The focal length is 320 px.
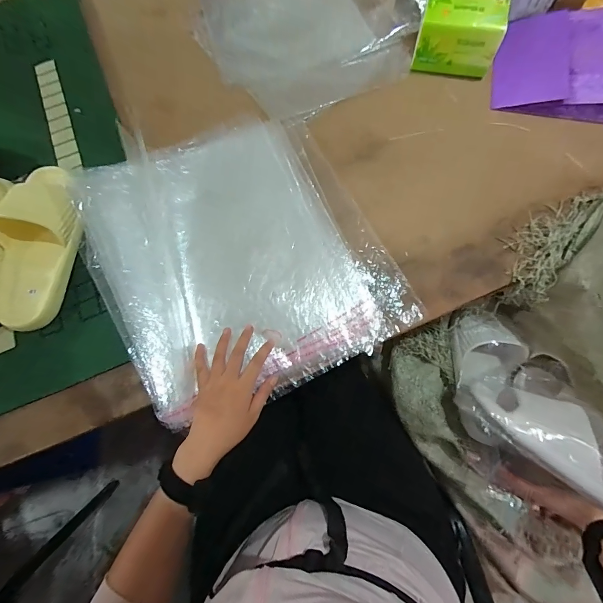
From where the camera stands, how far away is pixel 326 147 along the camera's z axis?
533 mm

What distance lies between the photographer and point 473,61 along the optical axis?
552mm

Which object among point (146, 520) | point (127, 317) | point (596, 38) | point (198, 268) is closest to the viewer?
point (146, 520)

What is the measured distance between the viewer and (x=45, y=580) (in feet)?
2.87

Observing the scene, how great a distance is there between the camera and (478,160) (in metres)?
0.52

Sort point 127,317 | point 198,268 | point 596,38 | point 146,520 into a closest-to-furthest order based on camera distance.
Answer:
point 146,520 < point 127,317 < point 198,268 < point 596,38

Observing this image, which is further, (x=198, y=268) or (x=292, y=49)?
(x=292, y=49)

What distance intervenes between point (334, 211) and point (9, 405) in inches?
20.58

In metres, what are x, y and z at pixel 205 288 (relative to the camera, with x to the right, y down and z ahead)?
(-0.142, -0.018, 0.475)

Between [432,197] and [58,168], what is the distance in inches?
24.40

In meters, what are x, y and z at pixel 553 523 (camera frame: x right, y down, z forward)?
(0.386, 0.341, 0.497)

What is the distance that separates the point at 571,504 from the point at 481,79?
0.68 metres

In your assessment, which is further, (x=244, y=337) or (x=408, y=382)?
(x=408, y=382)

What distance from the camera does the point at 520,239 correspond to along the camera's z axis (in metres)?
0.48

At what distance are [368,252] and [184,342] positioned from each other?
0.29m

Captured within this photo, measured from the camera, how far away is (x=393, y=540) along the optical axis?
385 mm

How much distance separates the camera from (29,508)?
3.079ft

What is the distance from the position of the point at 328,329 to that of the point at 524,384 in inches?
13.77

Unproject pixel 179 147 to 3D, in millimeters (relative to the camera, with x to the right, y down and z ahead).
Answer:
(-199, -253, 530)

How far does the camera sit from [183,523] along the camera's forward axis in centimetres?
35.0

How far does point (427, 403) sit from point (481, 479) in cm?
13.7

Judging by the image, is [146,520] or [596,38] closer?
[146,520]

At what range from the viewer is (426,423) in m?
0.52
